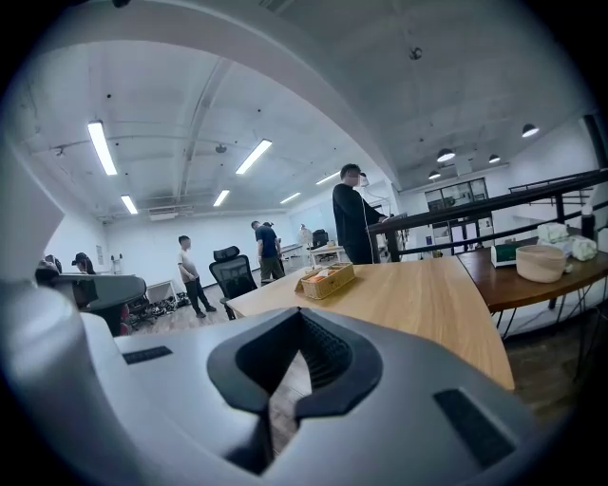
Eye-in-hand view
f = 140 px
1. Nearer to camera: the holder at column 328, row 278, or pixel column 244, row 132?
the holder at column 328, row 278
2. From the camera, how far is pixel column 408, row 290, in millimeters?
around 476 millimeters
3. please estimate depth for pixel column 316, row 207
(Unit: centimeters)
around 627.6 centimeters
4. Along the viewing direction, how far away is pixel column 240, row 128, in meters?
around 2.565 meters
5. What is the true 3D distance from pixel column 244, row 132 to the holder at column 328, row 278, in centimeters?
around 362.0 centimeters
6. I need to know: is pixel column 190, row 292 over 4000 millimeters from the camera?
no
